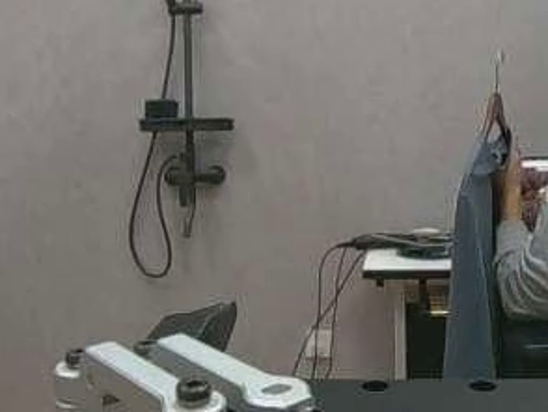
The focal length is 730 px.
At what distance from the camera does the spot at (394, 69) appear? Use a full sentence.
Measured from the camera, the spot at (394, 69) is 2.27m away.
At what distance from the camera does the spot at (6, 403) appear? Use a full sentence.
Measured from the camera, the spot at (6, 403) is 2.60m away.
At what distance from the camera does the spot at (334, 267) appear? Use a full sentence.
Measured from the camera, the spot at (334, 267) is 2.38m away.
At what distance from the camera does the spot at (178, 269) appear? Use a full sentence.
Measured from the camera, the spot at (178, 269) is 2.47m away.
